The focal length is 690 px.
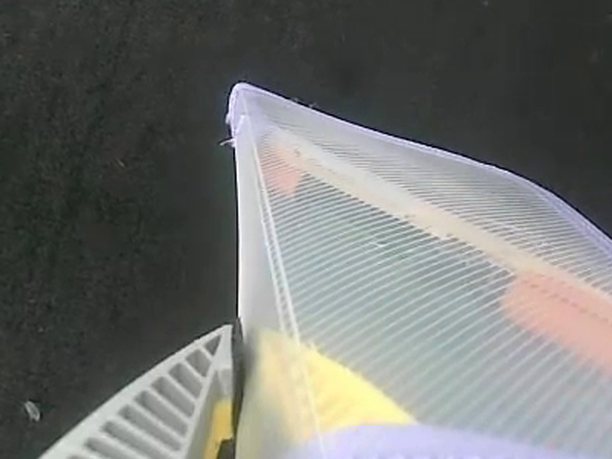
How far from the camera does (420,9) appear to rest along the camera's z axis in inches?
10.87

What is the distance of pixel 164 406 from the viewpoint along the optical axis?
111mm

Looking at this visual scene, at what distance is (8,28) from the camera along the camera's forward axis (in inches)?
10.06

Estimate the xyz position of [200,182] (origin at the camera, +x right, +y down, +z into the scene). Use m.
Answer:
(-0.040, -0.018, 0.265)

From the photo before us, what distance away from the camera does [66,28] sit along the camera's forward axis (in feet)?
0.847

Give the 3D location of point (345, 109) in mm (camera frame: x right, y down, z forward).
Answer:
(16, -48, 273)

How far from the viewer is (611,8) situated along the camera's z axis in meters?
0.287

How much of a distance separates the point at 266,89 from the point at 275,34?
21 millimetres

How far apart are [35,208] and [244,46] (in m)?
0.099

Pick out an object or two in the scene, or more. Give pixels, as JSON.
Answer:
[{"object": "pouch", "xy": [458, 302]}]

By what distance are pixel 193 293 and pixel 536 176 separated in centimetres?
14.7

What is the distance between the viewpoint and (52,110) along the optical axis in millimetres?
257

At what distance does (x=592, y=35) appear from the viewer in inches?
11.26

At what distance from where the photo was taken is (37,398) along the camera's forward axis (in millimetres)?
257

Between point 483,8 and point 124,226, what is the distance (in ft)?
0.544
